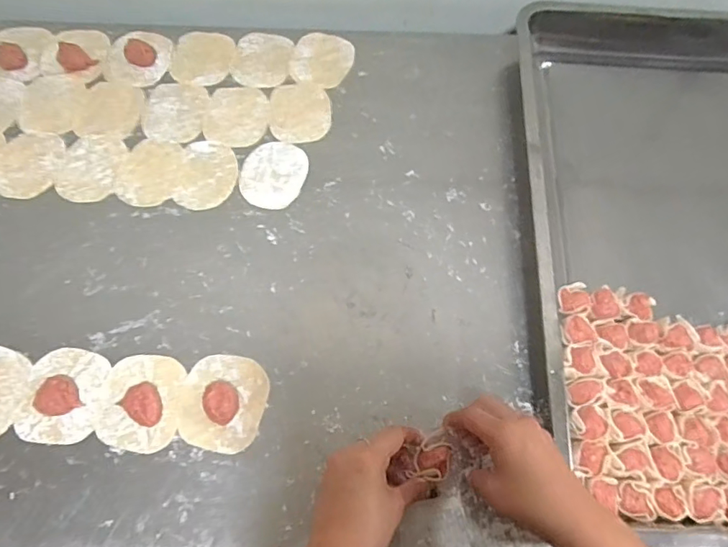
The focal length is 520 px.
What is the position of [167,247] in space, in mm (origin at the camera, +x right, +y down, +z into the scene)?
(-206, -27, 548)

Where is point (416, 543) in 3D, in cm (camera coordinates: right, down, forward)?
(4.4, 22.8, 43.9)

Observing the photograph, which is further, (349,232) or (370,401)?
(349,232)

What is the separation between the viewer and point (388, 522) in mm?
388

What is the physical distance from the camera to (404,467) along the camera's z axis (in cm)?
44.5

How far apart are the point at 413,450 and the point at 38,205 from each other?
0.467 meters

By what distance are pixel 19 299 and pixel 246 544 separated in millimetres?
327

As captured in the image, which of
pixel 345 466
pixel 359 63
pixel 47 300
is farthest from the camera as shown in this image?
pixel 359 63

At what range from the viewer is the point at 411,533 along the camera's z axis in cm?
44.2

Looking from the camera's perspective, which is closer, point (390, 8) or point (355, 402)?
point (355, 402)

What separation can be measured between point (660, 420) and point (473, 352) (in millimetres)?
168

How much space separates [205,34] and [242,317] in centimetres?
38.4

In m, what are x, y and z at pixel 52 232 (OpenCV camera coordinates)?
(-0.328, -0.043, 0.548)

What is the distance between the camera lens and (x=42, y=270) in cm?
53.2

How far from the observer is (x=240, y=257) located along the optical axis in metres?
0.542

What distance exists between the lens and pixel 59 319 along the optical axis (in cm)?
50.9

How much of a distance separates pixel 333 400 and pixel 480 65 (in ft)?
1.486

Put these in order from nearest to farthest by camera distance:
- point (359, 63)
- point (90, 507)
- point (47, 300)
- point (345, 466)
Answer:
point (345, 466) → point (90, 507) → point (47, 300) → point (359, 63)

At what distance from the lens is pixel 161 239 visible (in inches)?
21.73

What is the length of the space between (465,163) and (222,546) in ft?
1.488

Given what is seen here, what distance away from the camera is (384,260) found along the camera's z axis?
54.4 cm

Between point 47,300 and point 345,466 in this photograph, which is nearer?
point 345,466

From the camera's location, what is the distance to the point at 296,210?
0.564 meters
